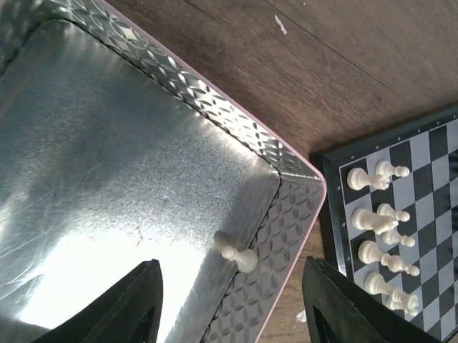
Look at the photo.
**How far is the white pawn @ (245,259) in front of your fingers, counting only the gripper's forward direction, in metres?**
0.073 metres

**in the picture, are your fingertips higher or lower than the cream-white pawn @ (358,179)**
lower

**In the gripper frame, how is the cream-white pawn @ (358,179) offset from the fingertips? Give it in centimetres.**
9.9 centimetres right, 2.4 centimetres down, 12.6 centimetres forward

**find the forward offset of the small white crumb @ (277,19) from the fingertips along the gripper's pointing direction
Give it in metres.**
0.156 metres

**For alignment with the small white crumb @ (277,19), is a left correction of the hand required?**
no

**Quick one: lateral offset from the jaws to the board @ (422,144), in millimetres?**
185 millimetres right

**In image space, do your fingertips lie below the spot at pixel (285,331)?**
no

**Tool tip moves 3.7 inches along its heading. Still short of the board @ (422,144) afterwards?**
yes

